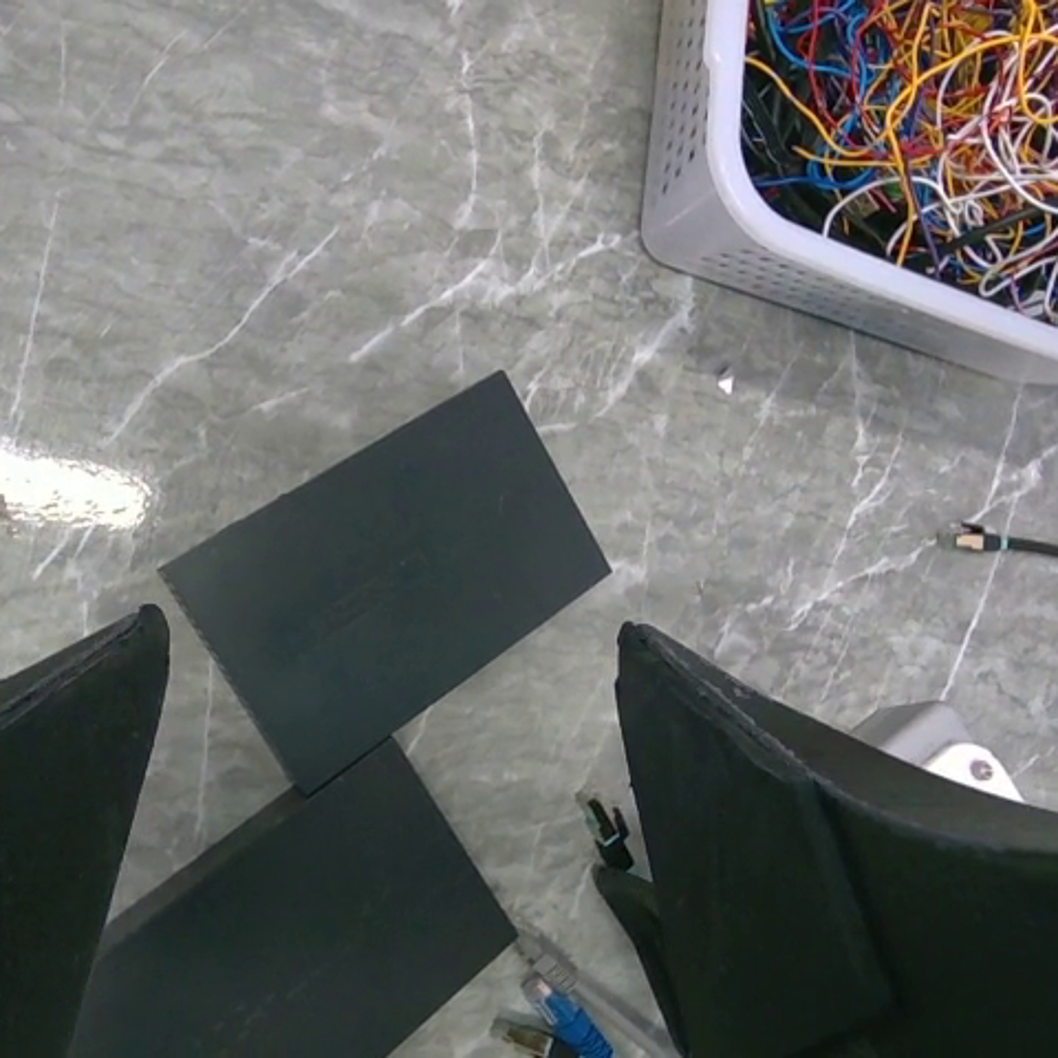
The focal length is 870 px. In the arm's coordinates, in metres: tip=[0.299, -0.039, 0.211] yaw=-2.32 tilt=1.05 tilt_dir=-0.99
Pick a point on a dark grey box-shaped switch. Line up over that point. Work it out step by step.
Dark grey box-shaped switch: at (347, 605)
Where the gripper would land: (222, 638)
Gap right in the image ≈ 0.046 m
Gap up in the image ≈ 0.014 m
Image right, in the arm's axes = (cos(yaw), sin(yaw)) = (cos(-2.32), sin(-2.32)) = (-0.681, -0.732)
Image up, in the arm's axes = (-sin(yaw), cos(yaw)) = (0.732, -0.681)
Move = gap right × image right + gap up × image up = 0.046 × (-0.681, -0.732) + 0.014 × (0.732, -0.681) = (-0.021, -0.043) m
Goal = tip + move = (0.299, -0.039) + (-0.021, -0.043) = (0.278, -0.082) m
Length of the move = √((-0.021)² + (-0.043)²) = 0.048 m
Lined up already (within 0.02 m)? 0.048 ≥ 0.02, so no
